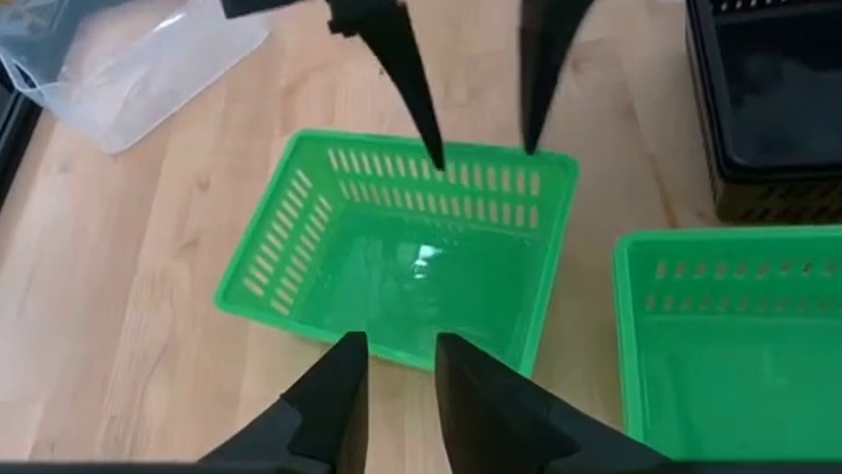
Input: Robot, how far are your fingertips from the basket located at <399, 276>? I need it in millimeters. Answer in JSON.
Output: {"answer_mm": 188}
